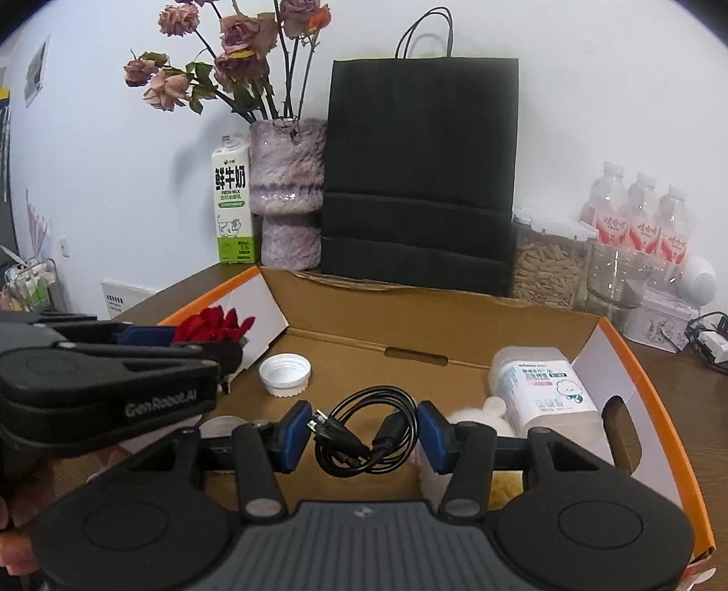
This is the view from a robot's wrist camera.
range the white bottle at (542, 391) to the box at (633, 366) = 72 mm
the box at (633, 366) vs the white cap at (285, 374) nearer camera = The box
estimated width of the white cap at (285, 374) = 41 mm
the white bottle at (542, 391) depth (from camera) = 200 mm
